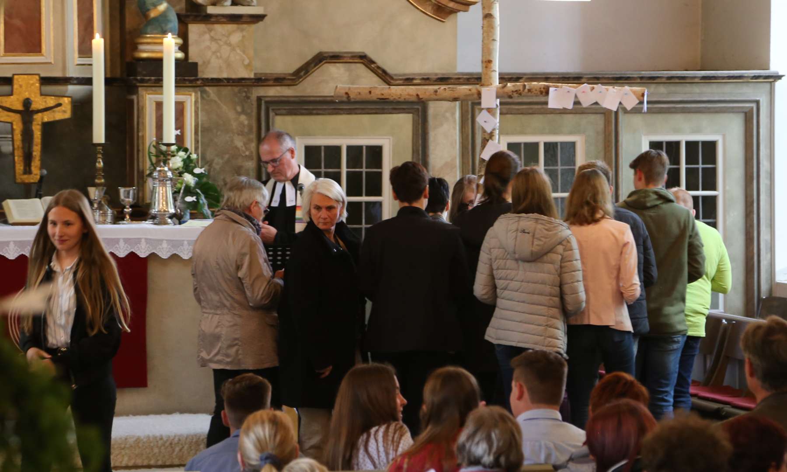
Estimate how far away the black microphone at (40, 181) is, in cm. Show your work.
Edges: (43, 168), (38, 198)
Real size across the line of sight ≈ 27.2 cm
Size in the image = √((43 − 38)² + (198 − 168)²) = 30 px
Focal length ≈ 1860 px
Depth = focal length × real size / size in the image = 1860 × 27.2 / 30 = 1686.4 cm
